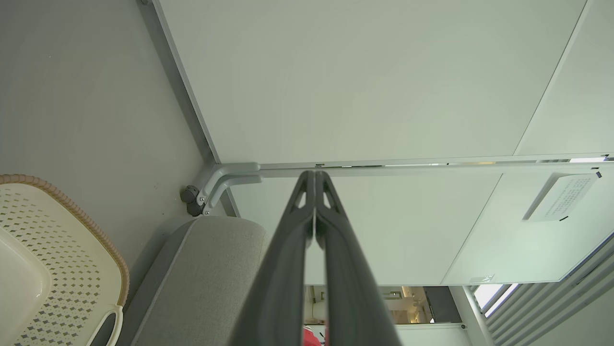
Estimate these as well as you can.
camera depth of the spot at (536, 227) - 1.13 meters
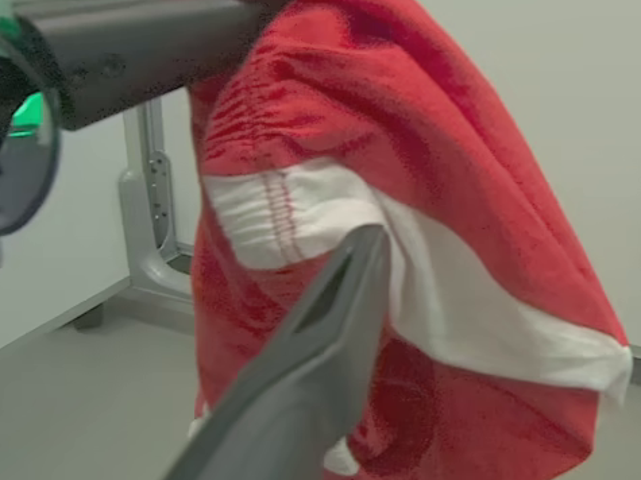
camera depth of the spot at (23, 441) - 0.93 meters
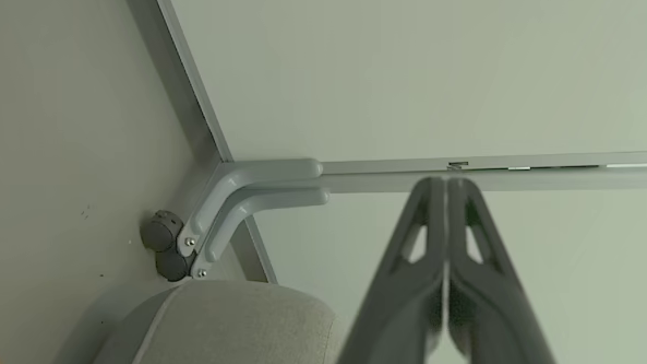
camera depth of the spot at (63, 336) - 0.73 meters
